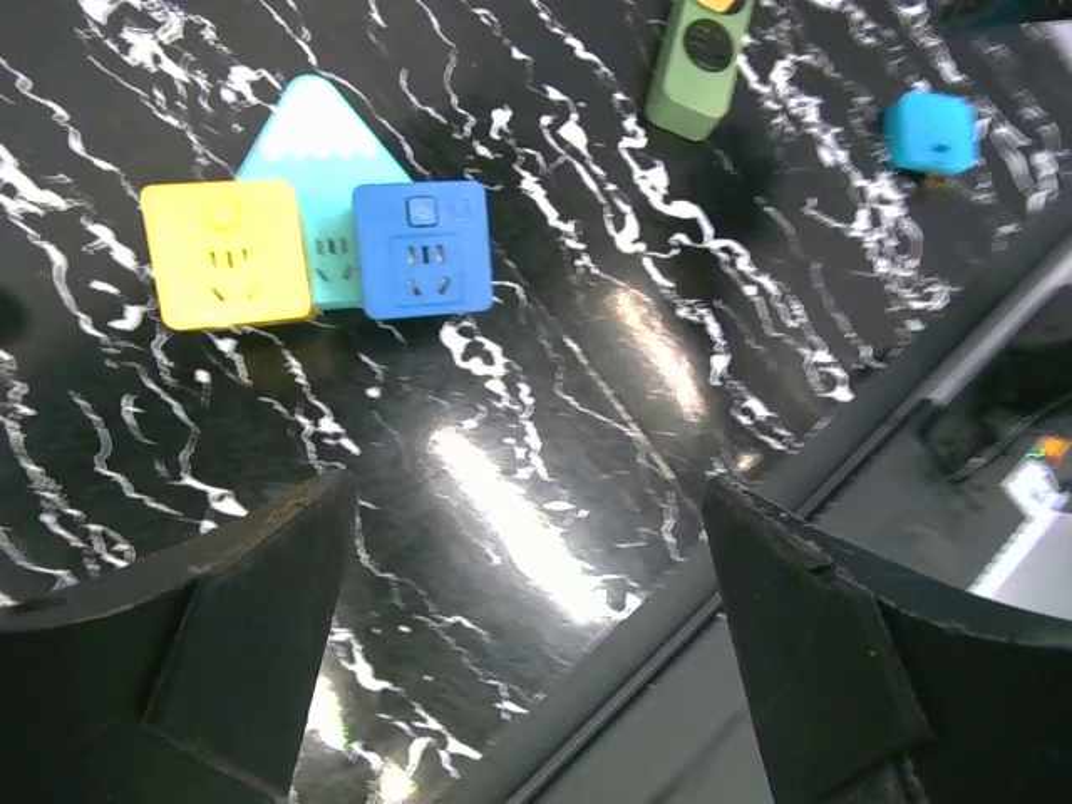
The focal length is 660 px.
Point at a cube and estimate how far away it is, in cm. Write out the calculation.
Pixel: (928, 126)
Endpoints: (885, 133), (974, 133)
Size in the image = 974 − 885 = 89 px
Actual size ≈ 6.8 cm
Distance = focal length × actual size ÷ size in the image = 660 × 6.8 ÷ 89 = 50.4 cm
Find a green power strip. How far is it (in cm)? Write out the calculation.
Pixel: (690, 92)
Endpoints: (660, 54), (736, 74)
Size in the image = √((736 − 660)² + (74 − 54)²) = 79 px
Actual size ≈ 5.2 cm
Distance = focal length × actual size ÷ size in the image = 660 × 5.2 ÷ 79 = 43.4 cm
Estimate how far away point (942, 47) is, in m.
0.511
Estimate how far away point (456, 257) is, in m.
0.296
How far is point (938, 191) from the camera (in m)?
0.492
